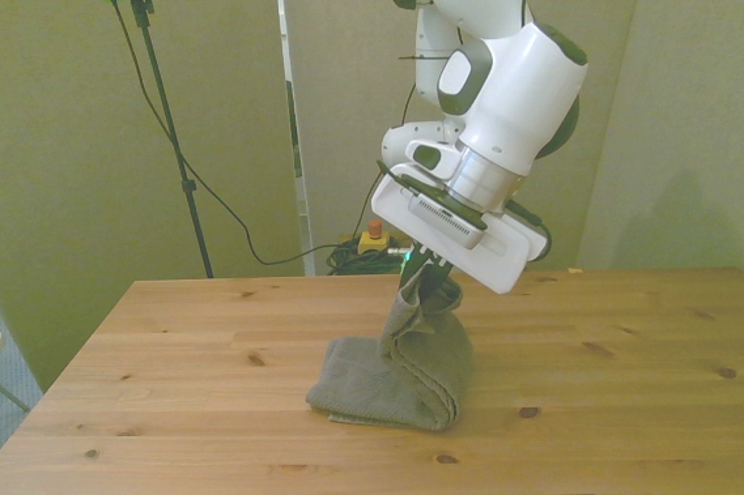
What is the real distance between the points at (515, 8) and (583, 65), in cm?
24.3
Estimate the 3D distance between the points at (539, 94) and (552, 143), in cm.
13.9
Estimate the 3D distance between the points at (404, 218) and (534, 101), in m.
0.19
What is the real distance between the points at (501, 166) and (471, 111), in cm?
7.5
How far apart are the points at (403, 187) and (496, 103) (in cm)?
14.0
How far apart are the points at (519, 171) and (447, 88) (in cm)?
13.0
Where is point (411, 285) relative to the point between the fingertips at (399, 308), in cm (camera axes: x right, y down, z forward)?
1.3, -2.9, -2.9
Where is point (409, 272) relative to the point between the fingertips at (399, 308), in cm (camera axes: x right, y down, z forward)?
1.1, -4.5, -3.4
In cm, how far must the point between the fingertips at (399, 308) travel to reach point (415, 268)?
6.5
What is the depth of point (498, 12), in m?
0.69
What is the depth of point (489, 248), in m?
0.58
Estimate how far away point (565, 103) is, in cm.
50.7
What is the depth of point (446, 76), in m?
0.59
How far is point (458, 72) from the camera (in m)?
0.56
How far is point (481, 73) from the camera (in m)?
0.54
